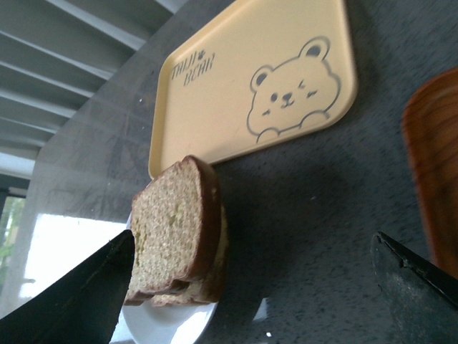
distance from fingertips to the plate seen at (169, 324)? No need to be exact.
about 24 cm

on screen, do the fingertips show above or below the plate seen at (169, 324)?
above

